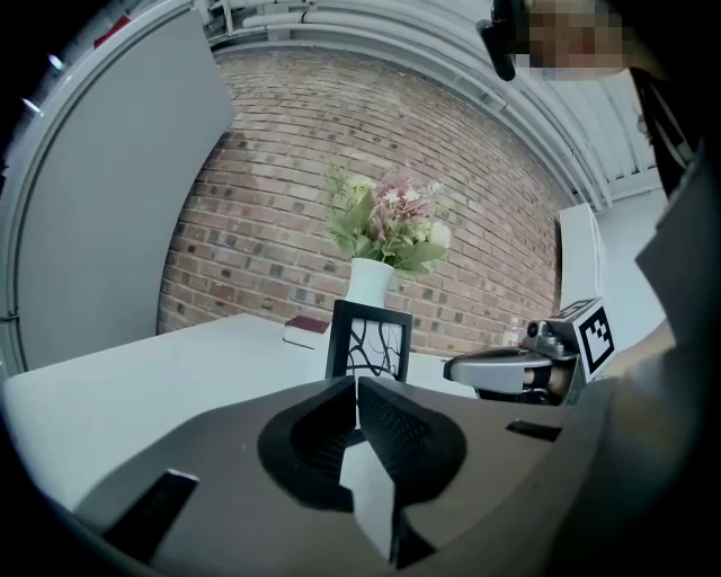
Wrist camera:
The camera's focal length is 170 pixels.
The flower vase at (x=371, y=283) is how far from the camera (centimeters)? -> 20.0 centimeters
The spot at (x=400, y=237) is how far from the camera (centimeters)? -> 17.2 centimeters
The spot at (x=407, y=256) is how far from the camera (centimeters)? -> 20.2 centimeters
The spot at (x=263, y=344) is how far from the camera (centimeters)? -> 34.5 centimeters
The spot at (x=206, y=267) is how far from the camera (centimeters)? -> 49.4 centimeters
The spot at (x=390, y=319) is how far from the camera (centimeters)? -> 19.7 centimeters
